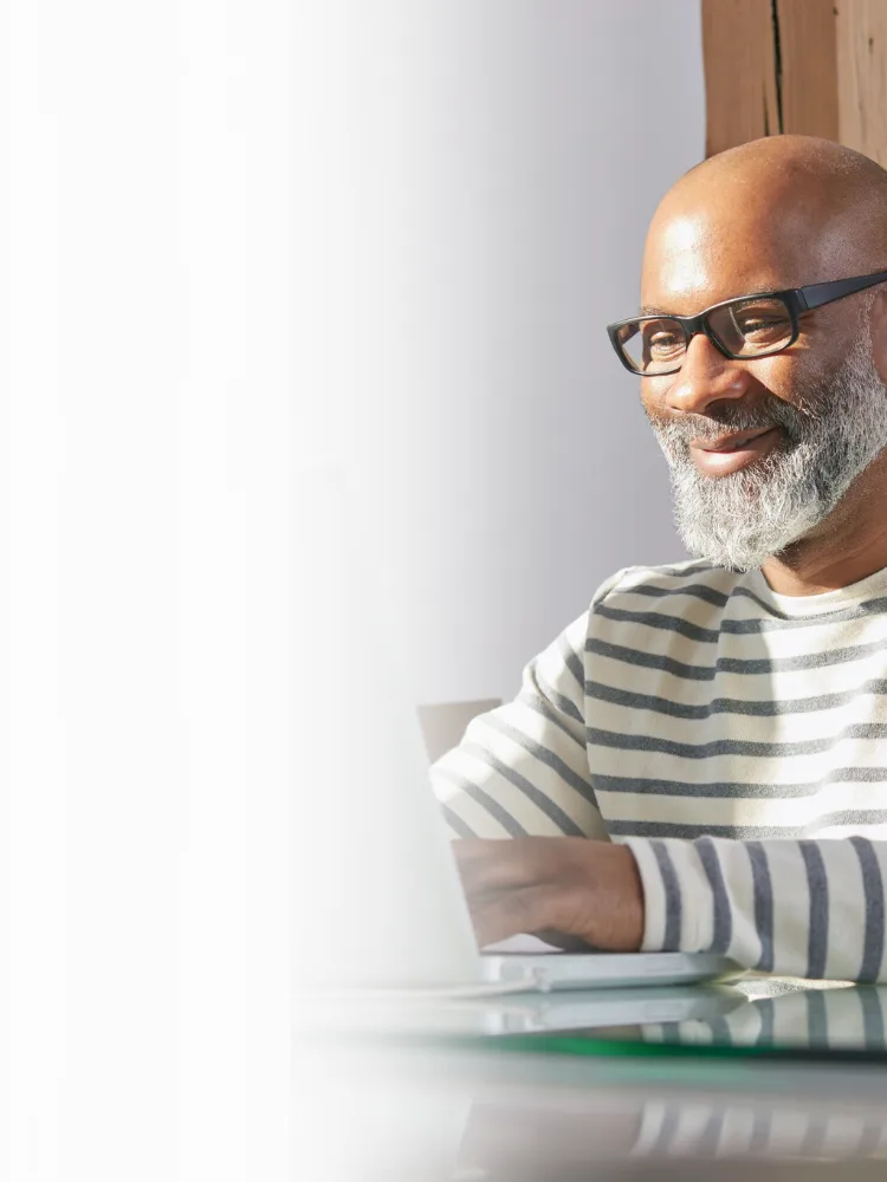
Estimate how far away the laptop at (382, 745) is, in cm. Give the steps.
Endpoints: (310, 474), (713, 977)
Real size ≈ 24.5 cm
Size in the image = √((713 - 310)² + (977 - 474)²) = 645 px
Focal length ≈ 3060 px
Distance from the camera = focal length · real size / size in the image = 3060 · 24.5 / 645 = 116.2 cm
